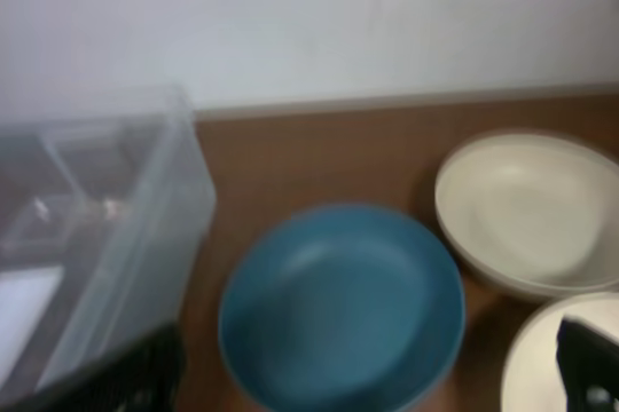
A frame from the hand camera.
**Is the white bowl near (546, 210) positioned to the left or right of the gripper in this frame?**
Right

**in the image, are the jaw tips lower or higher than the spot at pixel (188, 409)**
Higher

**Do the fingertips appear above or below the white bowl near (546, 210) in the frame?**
Below

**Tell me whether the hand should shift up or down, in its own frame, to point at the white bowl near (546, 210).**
Down

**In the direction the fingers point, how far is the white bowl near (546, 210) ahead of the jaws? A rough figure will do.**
30cm

